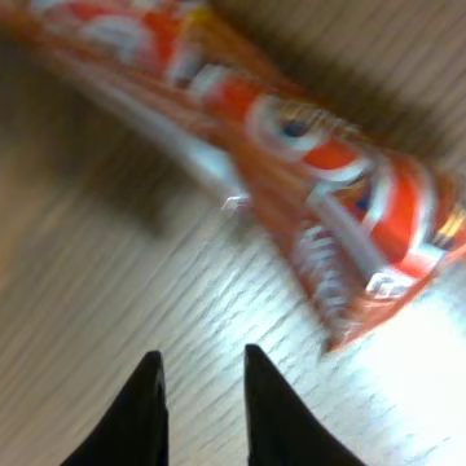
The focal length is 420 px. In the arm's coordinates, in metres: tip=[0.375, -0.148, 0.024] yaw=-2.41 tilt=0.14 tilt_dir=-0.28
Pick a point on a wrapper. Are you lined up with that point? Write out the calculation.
Wrapper: pixel (370, 218)
Going straight down, the gripper lands at: (202, 305)
Offset right in the image ≈ 0.036 m
Offset up in the image ≈ 0.039 m
Image right, in the arm's axes = (cos(yaw), sin(yaw)) = (cos(-2.41), sin(-2.41)) = (-0.744, -0.668)
Image up, in the arm's axes = (-sin(yaw), cos(yaw)) = (0.668, -0.744)
Move = offset right × image right + offset up × image up = 0.036 × (-0.744, -0.668) + 0.039 × (0.668, -0.744) = (-0.001, -0.053) m
Target = tip + move = (0.375, -0.148) + (-0.001, -0.053) = (0.374, -0.201) m
Distance to move = √((-0.001)² + (-0.053)²) = 0.053 m
Lined up (within 0.02 m)? 0.053 ≥ 0.02, so no
